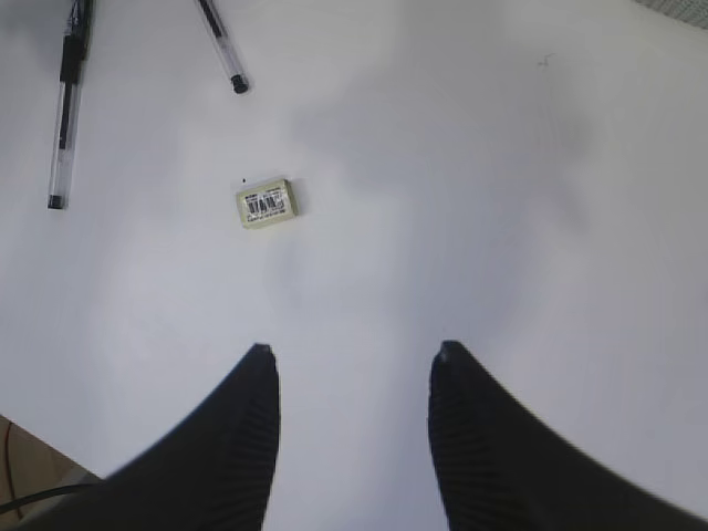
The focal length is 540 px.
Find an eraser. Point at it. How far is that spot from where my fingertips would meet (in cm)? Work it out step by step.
Where the fingertips would meet: pixel (350, 358), depth ≈ 12.1 cm
Eraser: pixel (268, 205), depth ≈ 32.1 cm
Forward = object depth - fingertip depth = 32.1 - 12.1 = 20.0 cm
Right of the fingertips ≈ -5.1 cm
Down from the fingertips ≈ -4.9 cm
Distance = √(forward² + right² + down²) = √(20.0² + (-5.1)² + (-4.9)²) = 21.2 cm
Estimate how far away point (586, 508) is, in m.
0.06
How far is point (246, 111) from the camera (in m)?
0.34
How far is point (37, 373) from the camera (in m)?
0.36
